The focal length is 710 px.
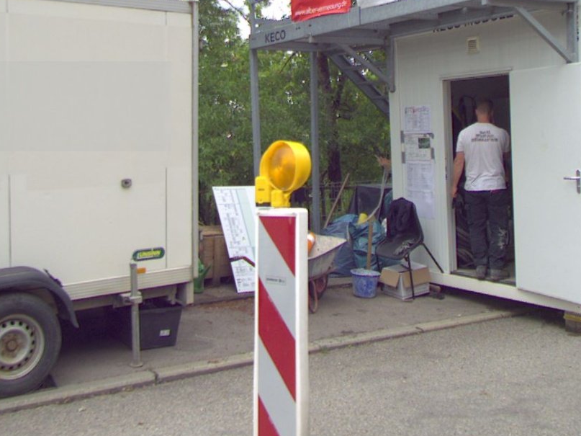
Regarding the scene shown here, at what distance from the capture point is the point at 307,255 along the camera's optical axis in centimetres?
718

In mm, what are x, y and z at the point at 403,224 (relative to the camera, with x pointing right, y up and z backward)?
(1197, -59, -7758)

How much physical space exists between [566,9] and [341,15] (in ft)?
6.62

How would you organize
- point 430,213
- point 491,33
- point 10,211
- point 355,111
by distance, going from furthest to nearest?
point 355,111 > point 430,213 > point 491,33 > point 10,211

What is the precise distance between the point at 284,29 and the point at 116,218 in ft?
12.0

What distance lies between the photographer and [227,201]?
780cm

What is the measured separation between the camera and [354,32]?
25.5ft

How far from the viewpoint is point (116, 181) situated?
4.96m

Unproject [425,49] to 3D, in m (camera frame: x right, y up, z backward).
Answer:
(1.46, 1.76, -7.75)

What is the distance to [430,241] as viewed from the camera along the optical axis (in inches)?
316

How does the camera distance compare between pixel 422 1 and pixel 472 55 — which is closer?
pixel 422 1

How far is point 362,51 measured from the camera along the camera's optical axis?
7747 millimetres

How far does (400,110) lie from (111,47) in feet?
13.7

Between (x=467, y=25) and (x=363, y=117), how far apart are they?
677 centimetres

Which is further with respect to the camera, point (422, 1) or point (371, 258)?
point (371, 258)

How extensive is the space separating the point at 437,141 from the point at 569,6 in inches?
80.8

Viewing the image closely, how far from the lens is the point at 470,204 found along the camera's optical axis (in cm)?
742

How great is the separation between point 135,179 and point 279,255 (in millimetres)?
2155

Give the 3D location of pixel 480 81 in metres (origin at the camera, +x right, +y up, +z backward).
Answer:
(2.34, 1.62, -8.89)

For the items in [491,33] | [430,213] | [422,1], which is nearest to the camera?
[422,1]

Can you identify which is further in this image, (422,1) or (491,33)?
(491,33)

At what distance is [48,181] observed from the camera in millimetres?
4639

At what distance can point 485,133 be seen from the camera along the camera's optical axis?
7199 millimetres
